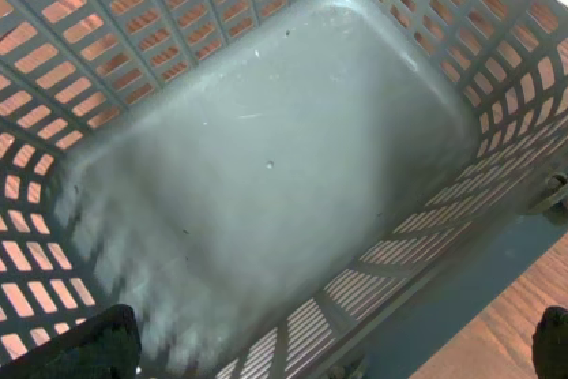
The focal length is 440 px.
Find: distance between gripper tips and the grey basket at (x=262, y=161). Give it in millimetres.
315
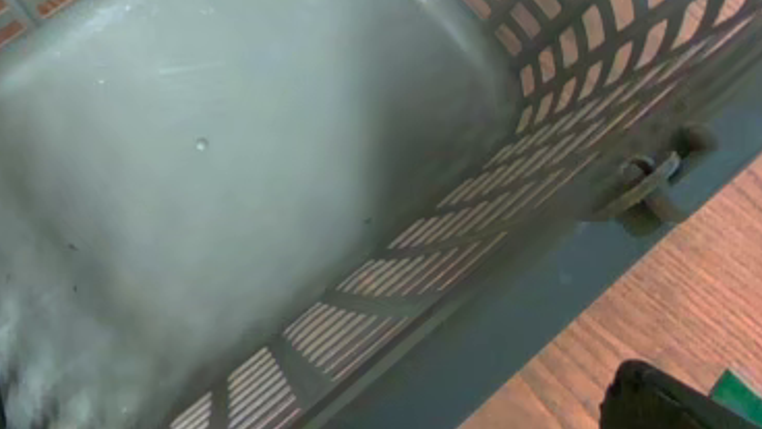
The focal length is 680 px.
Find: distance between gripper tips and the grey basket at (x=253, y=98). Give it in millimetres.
323
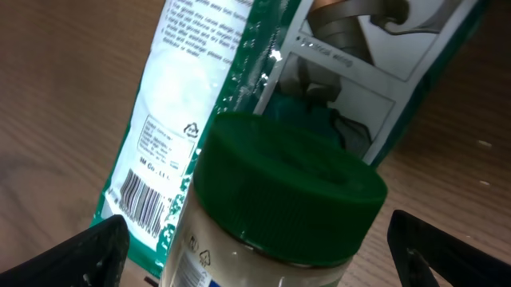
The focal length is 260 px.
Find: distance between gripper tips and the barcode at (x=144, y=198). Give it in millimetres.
91
